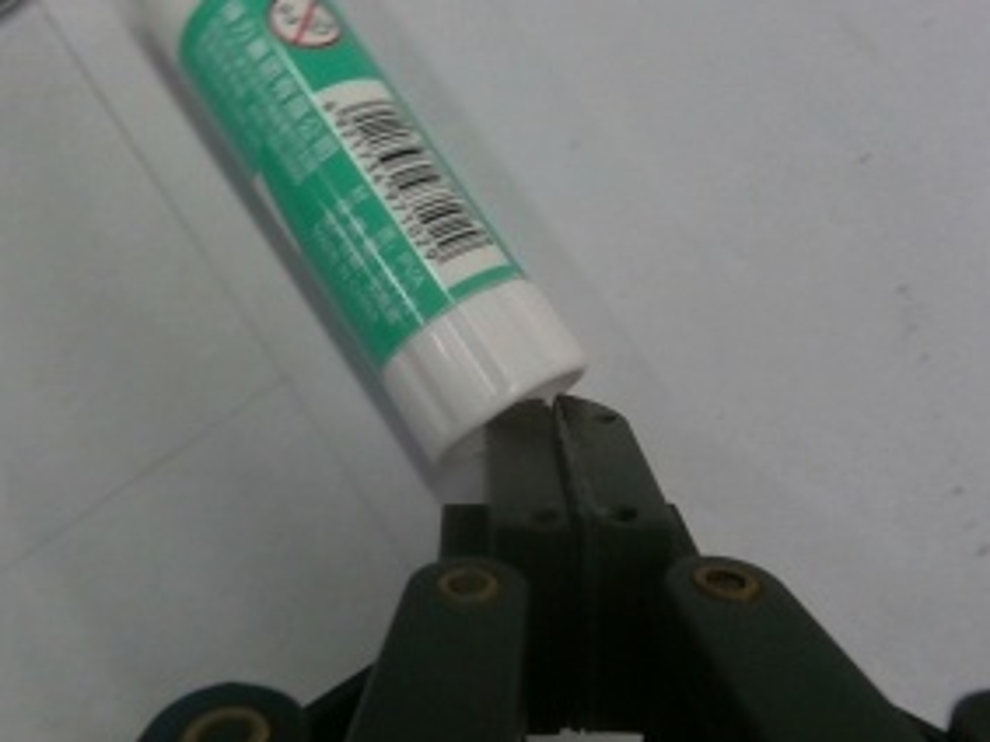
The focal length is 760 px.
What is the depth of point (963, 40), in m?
0.12
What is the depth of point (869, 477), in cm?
11.5
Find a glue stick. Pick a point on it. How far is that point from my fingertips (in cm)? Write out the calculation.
Where the fingertips would meet: pixel (541, 463), depth ≈ 11.2 cm
Glue stick: pixel (470, 344), depth ≈ 10.6 cm
Ahead = object depth − fingertip depth = 10.6 − 11.2 = -0.6 cm
Right of the fingertips ≈ -1.0 cm
Down from the fingertips ≈ -1.7 cm
Distance = √(ahead² + right² + down²) = √((-0.6)² + (-1.0)² + (-1.7)²) = 2.1 cm
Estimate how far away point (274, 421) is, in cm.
12.0
